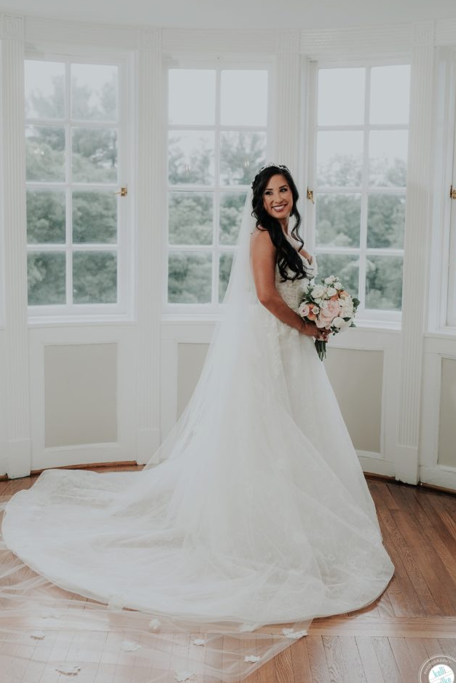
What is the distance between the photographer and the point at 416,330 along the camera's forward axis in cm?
481

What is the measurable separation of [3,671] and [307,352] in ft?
6.43

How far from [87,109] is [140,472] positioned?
2.24 meters

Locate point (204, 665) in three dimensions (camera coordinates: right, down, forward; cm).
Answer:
(-8, 112, 283)

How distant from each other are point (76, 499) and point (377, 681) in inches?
79.9

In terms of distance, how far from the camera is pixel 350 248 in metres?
5.10

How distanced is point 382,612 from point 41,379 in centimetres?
256

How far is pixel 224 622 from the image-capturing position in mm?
3096

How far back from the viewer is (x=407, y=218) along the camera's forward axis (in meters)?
4.78

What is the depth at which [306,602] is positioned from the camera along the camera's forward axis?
322cm

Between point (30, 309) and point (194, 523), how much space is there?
1.97 meters

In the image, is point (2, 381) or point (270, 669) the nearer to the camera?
point (270, 669)

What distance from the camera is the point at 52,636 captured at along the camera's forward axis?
301cm

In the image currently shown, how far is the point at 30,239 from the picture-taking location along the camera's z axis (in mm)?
4940

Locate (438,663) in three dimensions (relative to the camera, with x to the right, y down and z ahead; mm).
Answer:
(740, 1136, 2883)

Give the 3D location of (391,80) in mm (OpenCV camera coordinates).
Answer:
(984, -1572, 4880)

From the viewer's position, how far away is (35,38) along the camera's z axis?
184 inches

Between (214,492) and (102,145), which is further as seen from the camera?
(102,145)

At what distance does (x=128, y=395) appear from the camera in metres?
5.13

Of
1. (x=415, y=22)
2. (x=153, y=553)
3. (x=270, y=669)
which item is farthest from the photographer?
(x=415, y=22)

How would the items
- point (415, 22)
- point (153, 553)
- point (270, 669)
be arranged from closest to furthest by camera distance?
1. point (270, 669)
2. point (153, 553)
3. point (415, 22)

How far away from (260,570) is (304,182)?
257 centimetres

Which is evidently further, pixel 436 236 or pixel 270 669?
pixel 436 236
